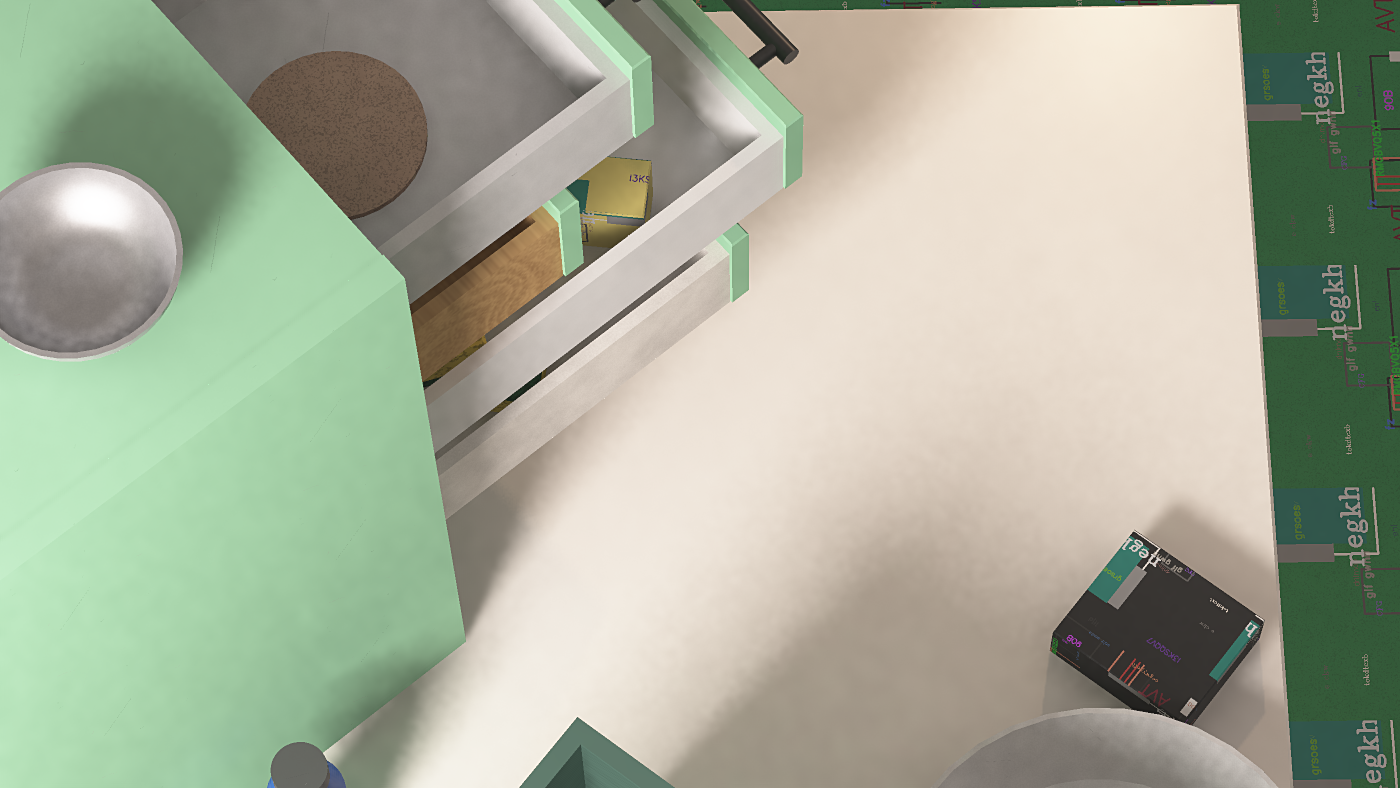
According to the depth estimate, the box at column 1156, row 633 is 2.43 m from the camera.
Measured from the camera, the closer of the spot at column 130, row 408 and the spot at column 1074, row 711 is the spot at column 130, row 408.
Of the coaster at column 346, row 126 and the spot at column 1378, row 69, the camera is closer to the coaster at column 346, row 126.
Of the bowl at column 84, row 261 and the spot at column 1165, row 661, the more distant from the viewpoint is the spot at column 1165, row 661.
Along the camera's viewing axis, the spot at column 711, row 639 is 2.46 m out.
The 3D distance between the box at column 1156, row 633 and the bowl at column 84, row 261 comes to 0.69 m.
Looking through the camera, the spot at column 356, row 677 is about 2.39 m away.
